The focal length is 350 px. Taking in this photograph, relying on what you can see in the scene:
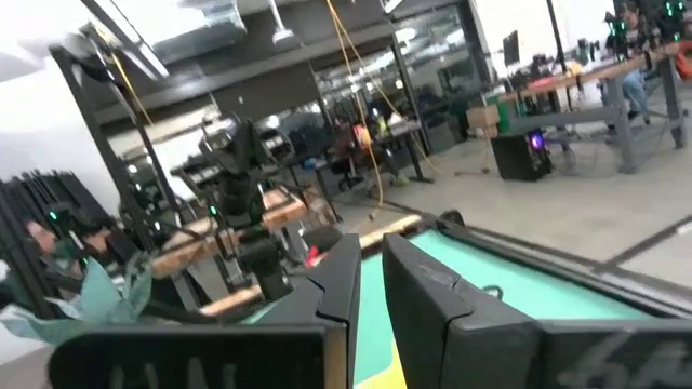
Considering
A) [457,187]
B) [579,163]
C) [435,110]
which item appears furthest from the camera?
[435,110]

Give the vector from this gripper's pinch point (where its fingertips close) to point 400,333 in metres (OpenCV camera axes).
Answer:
(0.003, 0.016, -0.024)

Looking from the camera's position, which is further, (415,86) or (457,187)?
(415,86)

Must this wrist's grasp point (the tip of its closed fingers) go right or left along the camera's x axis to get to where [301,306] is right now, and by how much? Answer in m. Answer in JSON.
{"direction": "left", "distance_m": 0.018}

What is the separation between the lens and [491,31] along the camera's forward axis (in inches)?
185.21

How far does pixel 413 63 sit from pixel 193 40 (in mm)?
2820

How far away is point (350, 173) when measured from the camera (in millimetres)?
4511

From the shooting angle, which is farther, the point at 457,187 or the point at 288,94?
the point at 288,94

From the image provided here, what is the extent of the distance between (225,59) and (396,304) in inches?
180.68

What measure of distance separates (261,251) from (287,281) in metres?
0.086

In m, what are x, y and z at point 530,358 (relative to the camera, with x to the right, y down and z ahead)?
(0.019, 0.017, 0.036)

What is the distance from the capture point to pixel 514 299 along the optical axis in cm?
44.4

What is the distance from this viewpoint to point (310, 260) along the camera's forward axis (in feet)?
2.529

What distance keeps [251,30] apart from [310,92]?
1.000 m

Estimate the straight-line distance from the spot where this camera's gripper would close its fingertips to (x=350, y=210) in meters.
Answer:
4.062

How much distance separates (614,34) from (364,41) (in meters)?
2.770

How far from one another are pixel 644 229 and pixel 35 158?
4.861 meters

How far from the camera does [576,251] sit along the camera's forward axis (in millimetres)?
1949

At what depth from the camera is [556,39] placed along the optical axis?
3327 mm

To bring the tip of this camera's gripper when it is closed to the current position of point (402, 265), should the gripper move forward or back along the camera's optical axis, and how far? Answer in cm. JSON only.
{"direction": "back", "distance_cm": 2.8}

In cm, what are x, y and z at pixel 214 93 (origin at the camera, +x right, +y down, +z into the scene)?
(-153.5, -117.3, 416.3)

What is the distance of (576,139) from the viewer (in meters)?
3.157

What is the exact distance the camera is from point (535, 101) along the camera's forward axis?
10.965 ft

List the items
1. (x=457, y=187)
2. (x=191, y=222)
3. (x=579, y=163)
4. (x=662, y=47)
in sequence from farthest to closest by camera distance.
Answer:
(x=457, y=187) > (x=579, y=163) > (x=662, y=47) > (x=191, y=222)

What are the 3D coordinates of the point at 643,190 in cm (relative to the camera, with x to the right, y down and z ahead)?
(199.1, -0.9, 230.4)

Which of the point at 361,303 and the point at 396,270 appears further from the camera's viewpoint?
the point at 361,303

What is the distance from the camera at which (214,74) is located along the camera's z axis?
4.137m
